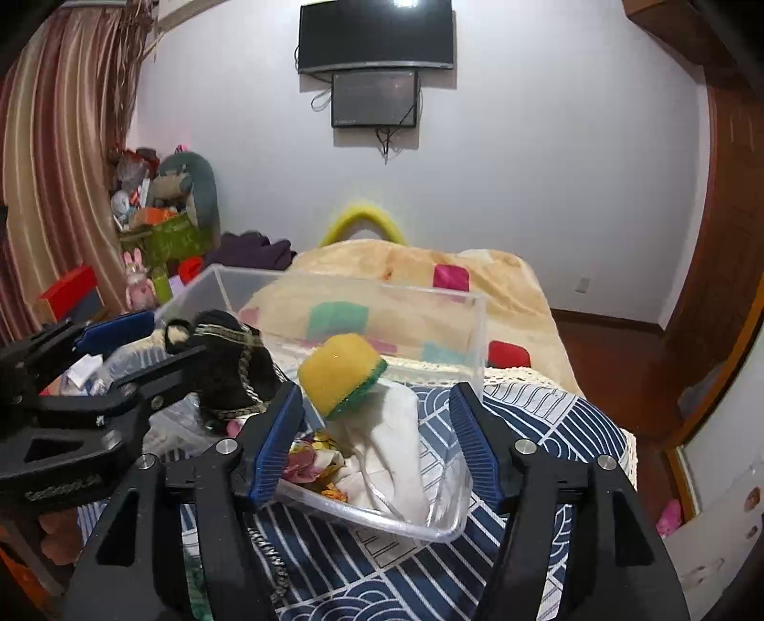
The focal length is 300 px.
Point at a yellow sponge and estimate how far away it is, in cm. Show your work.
Pixel: (346, 365)
Opposite edges: (309, 398), (370, 345)
Apparent size = √((370 - 309)² + (398 - 345)²) = 81 px
Physical size ≈ 4.7 cm
Depth = focal length × physical size / apparent size = 300 × 4.7 / 81 = 17.4 cm
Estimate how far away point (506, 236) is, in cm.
138.1
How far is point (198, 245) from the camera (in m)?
1.450
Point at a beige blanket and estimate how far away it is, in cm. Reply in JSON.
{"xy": [518, 309], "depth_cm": 62.5}
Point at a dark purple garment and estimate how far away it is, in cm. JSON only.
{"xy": [250, 249], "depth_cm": 83.0}
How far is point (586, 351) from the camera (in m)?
1.341
